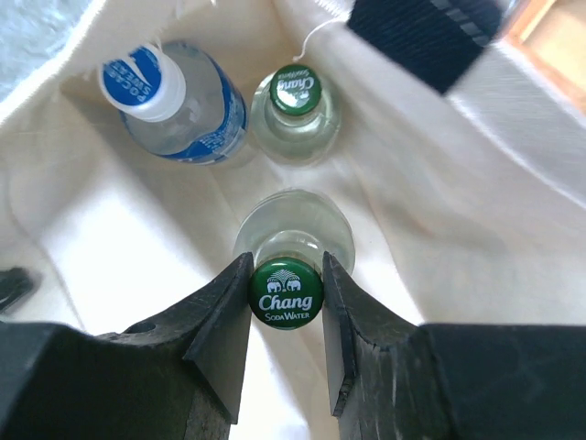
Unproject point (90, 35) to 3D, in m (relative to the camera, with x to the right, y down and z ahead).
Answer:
(-0.066, -0.057, 0.112)

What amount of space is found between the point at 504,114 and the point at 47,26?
0.42 metres

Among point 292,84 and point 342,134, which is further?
point 342,134

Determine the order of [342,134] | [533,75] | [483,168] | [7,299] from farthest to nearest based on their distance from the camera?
[342,134]
[7,299]
[483,168]
[533,75]

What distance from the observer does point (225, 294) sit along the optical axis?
99 mm

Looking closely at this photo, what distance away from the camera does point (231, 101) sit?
19.9 centimetres

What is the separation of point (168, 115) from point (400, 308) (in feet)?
0.94

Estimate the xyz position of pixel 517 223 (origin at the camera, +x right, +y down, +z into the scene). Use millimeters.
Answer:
(101, 2, 166)

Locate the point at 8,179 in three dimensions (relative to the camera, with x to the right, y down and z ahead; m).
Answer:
(-0.122, -0.016, 0.149)

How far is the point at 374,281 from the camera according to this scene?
0.36 m

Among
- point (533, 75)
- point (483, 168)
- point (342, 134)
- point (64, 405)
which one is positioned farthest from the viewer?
point (342, 134)

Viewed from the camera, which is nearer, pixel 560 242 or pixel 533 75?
pixel 533 75

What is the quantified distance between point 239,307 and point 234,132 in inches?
5.98

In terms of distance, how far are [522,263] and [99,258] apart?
0.22 metres

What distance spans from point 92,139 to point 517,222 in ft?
0.68

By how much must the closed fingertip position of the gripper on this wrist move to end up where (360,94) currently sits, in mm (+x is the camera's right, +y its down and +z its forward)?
(34, -78, 25)

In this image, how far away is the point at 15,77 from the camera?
349 millimetres

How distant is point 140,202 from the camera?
185 mm

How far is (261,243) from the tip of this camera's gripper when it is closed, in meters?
0.02

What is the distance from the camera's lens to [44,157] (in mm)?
159

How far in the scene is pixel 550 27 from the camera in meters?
0.34

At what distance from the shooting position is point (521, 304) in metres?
0.20

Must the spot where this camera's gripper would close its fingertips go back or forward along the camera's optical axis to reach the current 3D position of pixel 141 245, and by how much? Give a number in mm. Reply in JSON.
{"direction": "forward", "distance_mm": 30}

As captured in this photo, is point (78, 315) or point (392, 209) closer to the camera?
point (78, 315)

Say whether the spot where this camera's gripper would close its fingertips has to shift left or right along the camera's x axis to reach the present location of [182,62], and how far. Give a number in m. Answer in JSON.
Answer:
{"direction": "left", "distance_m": 0.049}

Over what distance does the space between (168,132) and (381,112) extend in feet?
0.35

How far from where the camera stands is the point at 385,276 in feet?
1.18
